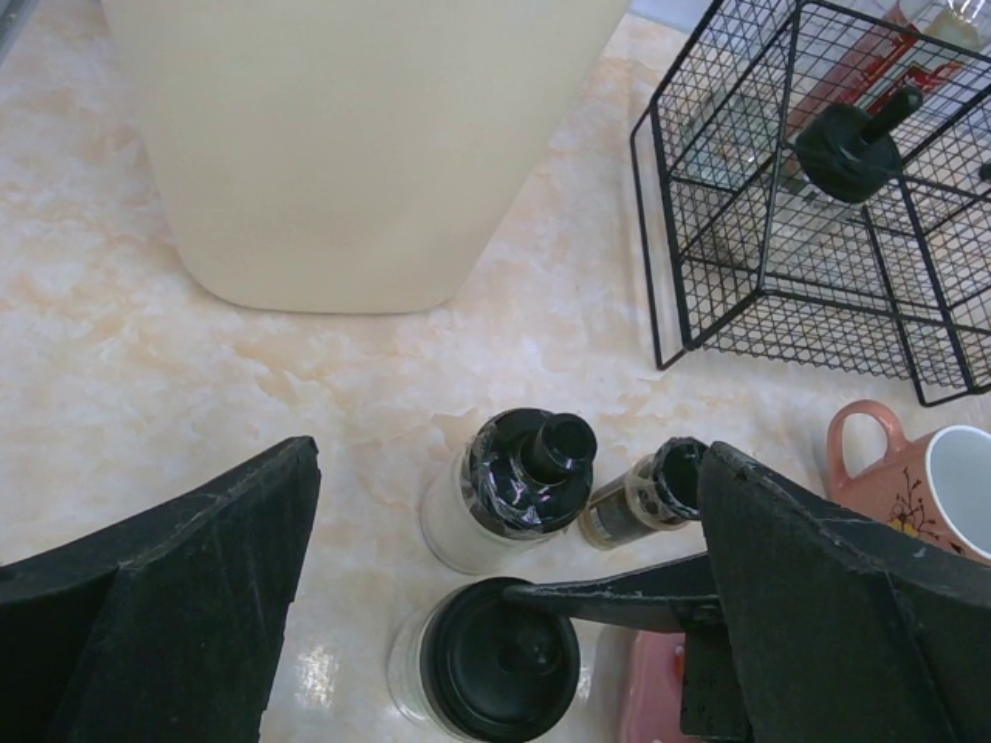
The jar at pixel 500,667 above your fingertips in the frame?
no
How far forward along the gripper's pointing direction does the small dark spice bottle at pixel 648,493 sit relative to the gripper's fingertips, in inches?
~3.4 in
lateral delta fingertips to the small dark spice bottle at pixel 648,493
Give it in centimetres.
7.2 cm right
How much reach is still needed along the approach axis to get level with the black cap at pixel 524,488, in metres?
~0.065 m
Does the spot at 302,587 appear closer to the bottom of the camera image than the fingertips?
yes
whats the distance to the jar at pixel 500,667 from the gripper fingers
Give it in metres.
~0.142 m
